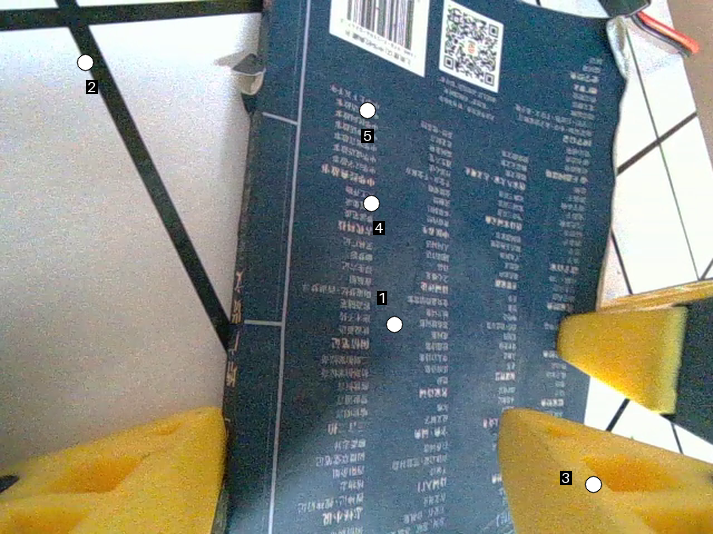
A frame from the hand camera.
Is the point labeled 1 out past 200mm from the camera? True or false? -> false
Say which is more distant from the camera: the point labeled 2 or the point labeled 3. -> point labeled 2
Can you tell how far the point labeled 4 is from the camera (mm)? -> 121
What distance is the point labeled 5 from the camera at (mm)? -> 124
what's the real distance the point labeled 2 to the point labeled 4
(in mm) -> 72
